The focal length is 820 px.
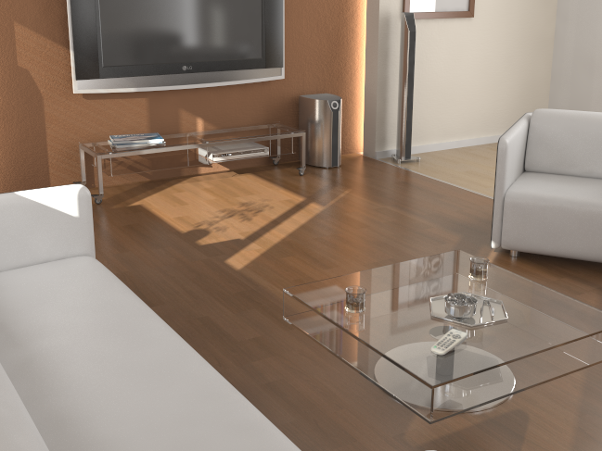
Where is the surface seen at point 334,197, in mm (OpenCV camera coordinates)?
(226, -188, 5539)

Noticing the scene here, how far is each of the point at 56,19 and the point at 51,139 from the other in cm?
79

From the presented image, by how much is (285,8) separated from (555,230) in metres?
2.93

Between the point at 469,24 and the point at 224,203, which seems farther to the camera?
the point at 469,24

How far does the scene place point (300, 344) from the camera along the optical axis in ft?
11.2

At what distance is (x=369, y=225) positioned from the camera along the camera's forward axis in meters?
4.96

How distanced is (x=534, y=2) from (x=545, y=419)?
5.14 meters

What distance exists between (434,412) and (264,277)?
67.6 inches

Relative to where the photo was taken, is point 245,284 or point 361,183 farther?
point 361,183

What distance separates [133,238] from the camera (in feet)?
15.5

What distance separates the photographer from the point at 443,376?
253 centimetres

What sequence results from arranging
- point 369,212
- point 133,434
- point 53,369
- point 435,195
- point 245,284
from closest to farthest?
point 133,434 → point 53,369 → point 245,284 → point 369,212 → point 435,195

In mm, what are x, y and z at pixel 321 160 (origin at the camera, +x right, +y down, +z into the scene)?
(158, -500, 6318)

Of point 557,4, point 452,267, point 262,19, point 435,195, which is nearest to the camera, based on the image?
point 452,267

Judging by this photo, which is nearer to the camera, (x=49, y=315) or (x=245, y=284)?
(x=49, y=315)

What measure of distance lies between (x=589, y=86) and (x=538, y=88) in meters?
0.48

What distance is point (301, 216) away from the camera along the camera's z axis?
5.13 metres

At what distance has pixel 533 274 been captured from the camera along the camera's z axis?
4179 millimetres

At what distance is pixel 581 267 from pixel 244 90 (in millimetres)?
2939

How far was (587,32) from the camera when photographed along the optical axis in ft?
23.0

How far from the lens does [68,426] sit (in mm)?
2131

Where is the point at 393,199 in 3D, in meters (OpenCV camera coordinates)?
(0.62, -0.17, 5.50)

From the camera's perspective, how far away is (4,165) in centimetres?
541
